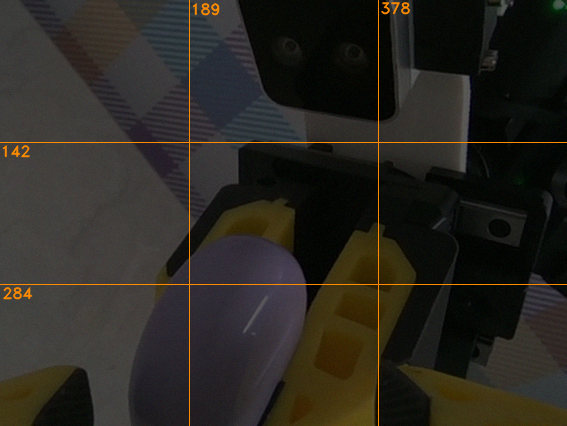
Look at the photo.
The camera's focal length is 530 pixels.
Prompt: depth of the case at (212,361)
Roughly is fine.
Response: That's 9 cm.

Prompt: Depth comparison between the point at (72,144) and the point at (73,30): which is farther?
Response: The point at (73,30) is more distant.

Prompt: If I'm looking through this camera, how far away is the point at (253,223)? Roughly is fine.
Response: Somewhere near 15 cm.

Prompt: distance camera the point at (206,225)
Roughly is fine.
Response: Depth: 15 cm.

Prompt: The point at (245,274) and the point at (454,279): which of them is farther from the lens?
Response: That would be the point at (454,279).

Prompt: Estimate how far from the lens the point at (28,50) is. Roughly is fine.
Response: I'd estimate 62 cm.

